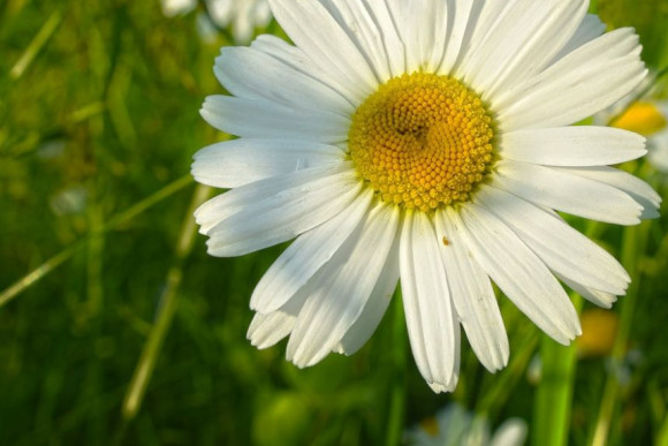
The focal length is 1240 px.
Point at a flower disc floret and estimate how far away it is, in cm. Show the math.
Position in the image: (422, 141)
Opposite edges: (349, 138), (492, 143)
Size in pixels = √((492 − 349)² + (143 − 138)²) = 143 px
Physical size ≈ 1.7 cm
Distance from the camera = focal length × physical size ÷ size in pixels = 1240 × 1.7 ÷ 143 = 14.7 cm
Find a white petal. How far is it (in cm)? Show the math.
Position in the image: (429, 303)
Opposite edges: (412, 213), (442, 391)
Size in pixels = √((442 − 412)² + (391 − 213)²) = 181 px
Physical size ≈ 1.9 cm
Distance from the camera = focal length × physical size ÷ size in pixels = 1240 × 1.9 ÷ 181 = 13.0 cm
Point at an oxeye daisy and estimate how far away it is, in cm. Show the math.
Position in the image: (424, 151)
Opposite edges: (251, 300), (600, 23)
Size in pixels = √((600 − 251)² + (300 − 23)²) = 446 px
Physical size ≈ 5.0 cm
Distance from the camera = focal length × physical size ÷ size in pixels = 1240 × 5.0 ÷ 446 = 13.9 cm
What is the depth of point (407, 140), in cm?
14.4
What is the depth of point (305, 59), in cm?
14.2
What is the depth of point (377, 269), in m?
0.137
